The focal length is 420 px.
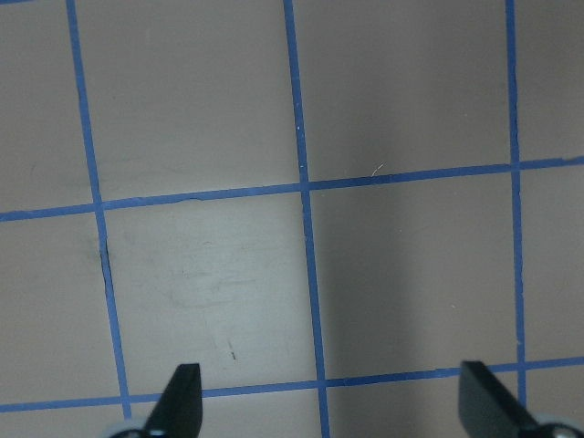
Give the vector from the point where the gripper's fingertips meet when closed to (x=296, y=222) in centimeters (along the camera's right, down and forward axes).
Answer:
(-1.2, -5.4, 33.2)

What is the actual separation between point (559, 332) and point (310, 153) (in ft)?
1.198

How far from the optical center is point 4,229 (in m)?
0.496

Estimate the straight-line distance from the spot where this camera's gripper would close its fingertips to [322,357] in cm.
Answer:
36.6

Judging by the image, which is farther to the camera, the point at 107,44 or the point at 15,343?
the point at 15,343

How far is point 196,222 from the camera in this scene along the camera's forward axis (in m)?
0.493

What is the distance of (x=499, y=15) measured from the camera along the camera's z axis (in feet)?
1.525

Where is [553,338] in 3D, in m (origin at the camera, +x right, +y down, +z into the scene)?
(0.308, 0.145, 0.503)

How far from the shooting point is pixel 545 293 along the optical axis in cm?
49.7

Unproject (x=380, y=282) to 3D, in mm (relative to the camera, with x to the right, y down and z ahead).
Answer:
(100, 76, 498)

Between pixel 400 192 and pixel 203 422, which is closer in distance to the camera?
pixel 400 192

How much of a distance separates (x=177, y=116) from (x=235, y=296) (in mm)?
219

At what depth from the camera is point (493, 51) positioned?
469 mm

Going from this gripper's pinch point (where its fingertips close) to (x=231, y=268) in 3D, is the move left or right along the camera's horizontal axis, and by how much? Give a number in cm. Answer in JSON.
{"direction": "left", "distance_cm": 8.8}

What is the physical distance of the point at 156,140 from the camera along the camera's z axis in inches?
19.05

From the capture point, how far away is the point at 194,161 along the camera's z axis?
0.486m

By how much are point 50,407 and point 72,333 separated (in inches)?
3.98

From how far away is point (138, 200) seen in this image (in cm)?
49.1

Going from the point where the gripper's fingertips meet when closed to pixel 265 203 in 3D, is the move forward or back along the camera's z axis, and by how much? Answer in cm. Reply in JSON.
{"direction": "forward", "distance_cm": 33.0}

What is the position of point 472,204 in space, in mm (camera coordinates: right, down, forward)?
(203, -15, 487)

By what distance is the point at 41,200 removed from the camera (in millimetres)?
492

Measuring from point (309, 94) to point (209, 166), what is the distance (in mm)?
141

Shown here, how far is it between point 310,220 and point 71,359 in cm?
33.7

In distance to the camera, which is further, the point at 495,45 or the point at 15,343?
the point at 15,343

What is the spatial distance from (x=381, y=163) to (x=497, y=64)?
0.168 metres
